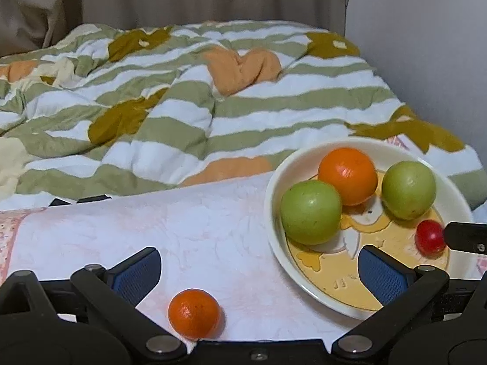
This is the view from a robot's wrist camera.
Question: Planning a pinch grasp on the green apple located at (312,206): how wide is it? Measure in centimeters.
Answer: around 4.8 centimetres

